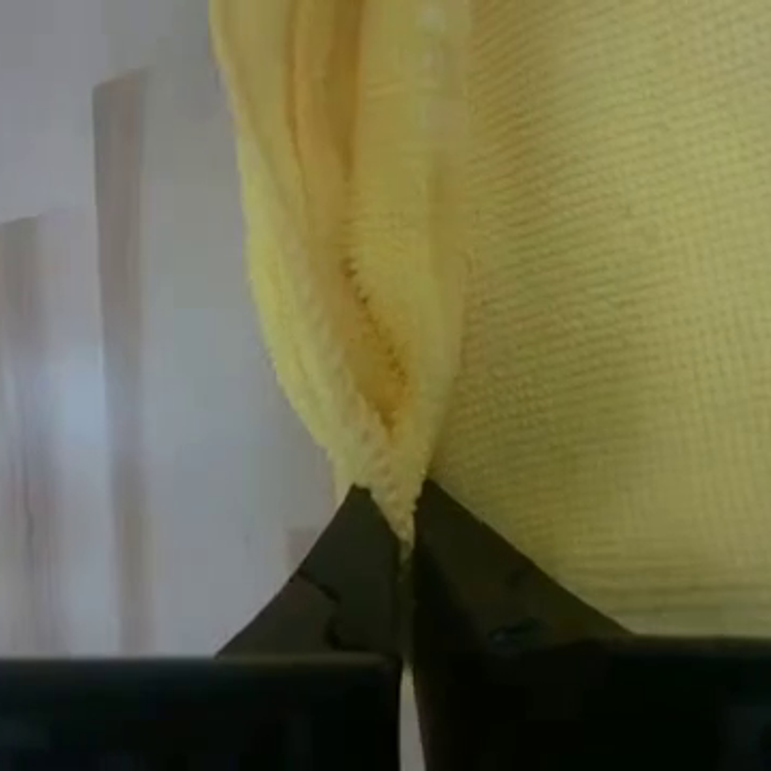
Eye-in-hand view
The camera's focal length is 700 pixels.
(1) Next target the yellow towel at x=675, y=180: what gripper-frame move gets the fingertips there?
Solution: 43 mm right, 49 mm up and 10 mm forward in the gripper frame.
